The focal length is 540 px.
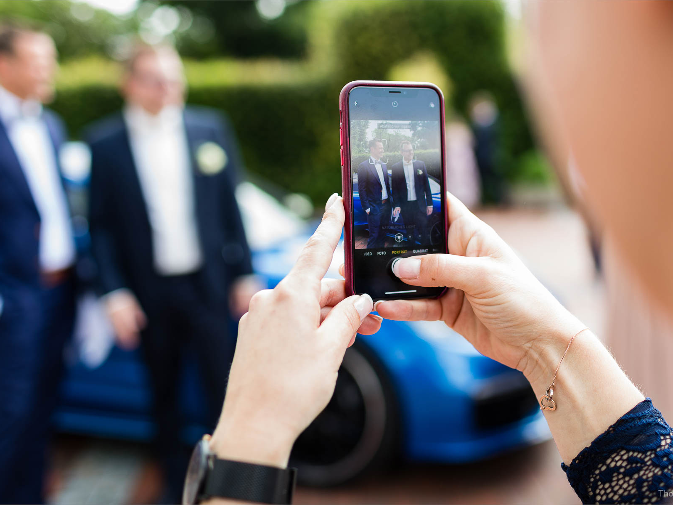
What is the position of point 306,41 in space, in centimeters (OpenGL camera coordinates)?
(-116, 831, -2129)

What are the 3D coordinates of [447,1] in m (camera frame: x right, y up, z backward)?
(2.07, 4.66, -10.01)

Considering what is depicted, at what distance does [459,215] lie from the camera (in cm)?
128

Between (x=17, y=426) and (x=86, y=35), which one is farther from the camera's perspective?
(x=86, y=35)

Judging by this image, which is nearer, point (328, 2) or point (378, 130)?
point (378, 130)

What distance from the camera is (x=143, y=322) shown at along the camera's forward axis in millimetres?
2594

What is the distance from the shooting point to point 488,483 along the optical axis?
2.52m

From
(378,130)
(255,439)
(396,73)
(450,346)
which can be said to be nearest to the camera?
(255,439)

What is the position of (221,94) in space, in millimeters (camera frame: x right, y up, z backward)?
(-2153, 2941, -10121)

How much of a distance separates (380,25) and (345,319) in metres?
9.95

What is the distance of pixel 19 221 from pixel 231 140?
1.12 m

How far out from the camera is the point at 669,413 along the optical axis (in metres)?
0.82

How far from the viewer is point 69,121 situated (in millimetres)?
10340

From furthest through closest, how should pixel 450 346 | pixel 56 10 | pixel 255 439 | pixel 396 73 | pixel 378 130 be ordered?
pixel 56 10
pixel 396 73
pixel 450 346
pixel 378 130
pixel 255 439

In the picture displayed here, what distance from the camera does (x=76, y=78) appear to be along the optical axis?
34.0 ft

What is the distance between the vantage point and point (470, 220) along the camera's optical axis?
4.11 ft

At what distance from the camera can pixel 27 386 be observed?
7.95ft

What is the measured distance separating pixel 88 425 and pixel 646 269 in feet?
9.85

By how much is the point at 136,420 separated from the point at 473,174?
26.6ft

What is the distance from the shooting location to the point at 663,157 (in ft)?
1.40

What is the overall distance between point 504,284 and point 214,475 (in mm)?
640

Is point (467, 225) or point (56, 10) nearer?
point (467, 225)

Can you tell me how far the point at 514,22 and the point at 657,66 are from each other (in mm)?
209
